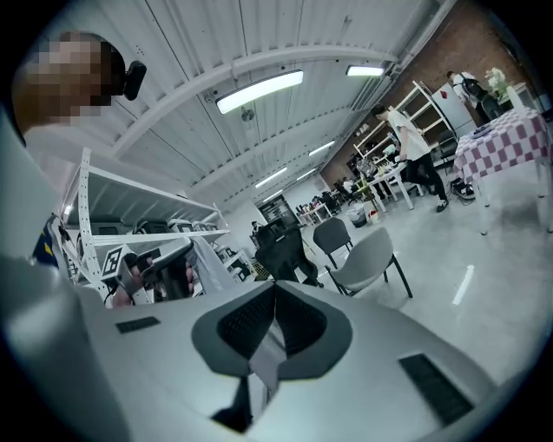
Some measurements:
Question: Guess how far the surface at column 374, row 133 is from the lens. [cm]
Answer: about 316.8 centimetres

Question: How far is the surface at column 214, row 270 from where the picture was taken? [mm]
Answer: about 223 millimetres

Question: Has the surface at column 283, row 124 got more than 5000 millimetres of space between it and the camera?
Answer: no

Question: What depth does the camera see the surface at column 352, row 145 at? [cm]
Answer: about 424.5 centimetres

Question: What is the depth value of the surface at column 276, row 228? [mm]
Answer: about 1167 millimetres

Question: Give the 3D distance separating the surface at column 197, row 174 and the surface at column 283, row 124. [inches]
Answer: about 89.9 inches

